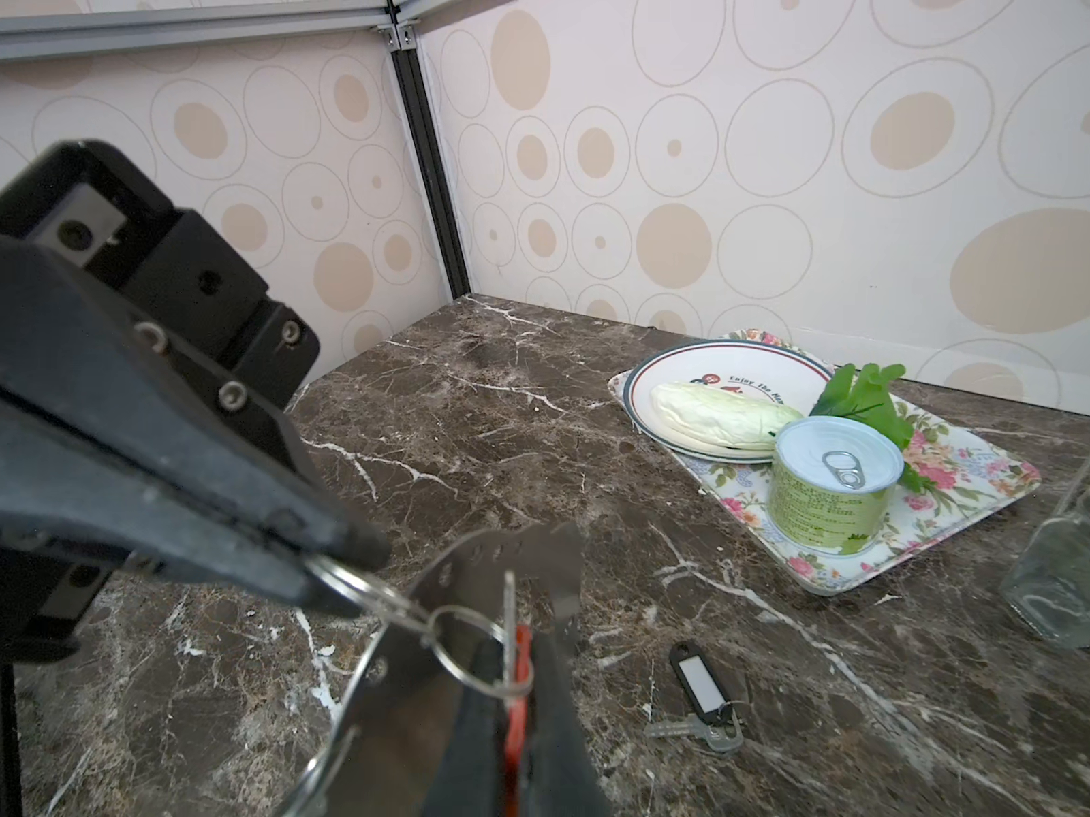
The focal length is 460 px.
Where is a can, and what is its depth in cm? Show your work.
Location: (837, 463)
Opposite edges: (808, 548), (851, 420)
Span in the image = √((851 - 808)² + (548 - 420)²) = 135 px
Physical span ≈ 9.3 cm
Depth = focal length × physical span / span in the image = 460 × 9.3 / 135 = 31.7 cm
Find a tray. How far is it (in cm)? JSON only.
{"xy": [982, 478], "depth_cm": 35.4}
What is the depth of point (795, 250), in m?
0.517
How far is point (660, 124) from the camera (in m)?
0.546
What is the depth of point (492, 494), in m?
0.440
